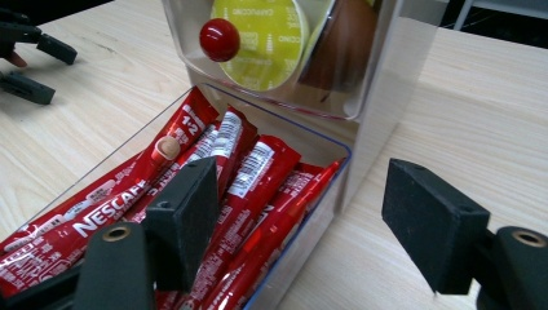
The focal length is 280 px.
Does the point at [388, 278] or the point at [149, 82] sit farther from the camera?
The point at [149, 82] is the more distant one.

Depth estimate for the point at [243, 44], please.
It's 14.0 centimeters away.

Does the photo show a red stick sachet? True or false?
True

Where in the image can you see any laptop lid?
I'd need a view that shows the laptop lid, and this one doesn't.

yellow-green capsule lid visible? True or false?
True

